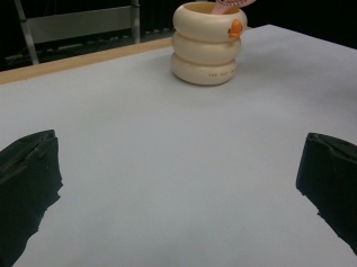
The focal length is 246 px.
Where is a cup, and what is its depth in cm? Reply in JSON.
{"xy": [207, 44], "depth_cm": 32.7}
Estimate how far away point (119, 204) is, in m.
0.204
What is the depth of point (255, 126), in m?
0.293
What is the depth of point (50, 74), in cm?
39.0
